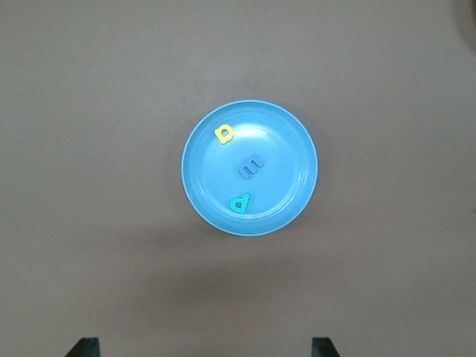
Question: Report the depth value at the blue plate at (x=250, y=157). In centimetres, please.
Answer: 53.5 centimetres

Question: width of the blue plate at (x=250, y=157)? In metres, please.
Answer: 0.197 metres

